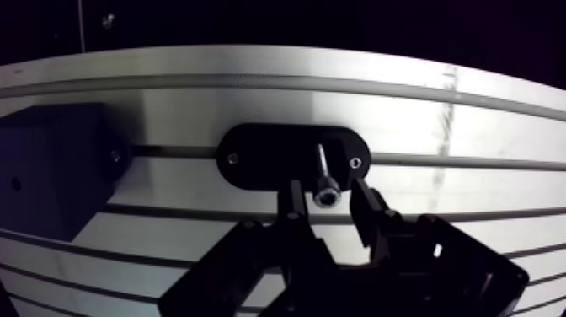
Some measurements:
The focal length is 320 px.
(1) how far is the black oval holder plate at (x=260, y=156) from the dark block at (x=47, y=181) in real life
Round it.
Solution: 14 cm
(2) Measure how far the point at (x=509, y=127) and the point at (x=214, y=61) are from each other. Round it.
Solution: 24 cm
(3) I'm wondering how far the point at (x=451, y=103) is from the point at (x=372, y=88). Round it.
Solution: 6 cm
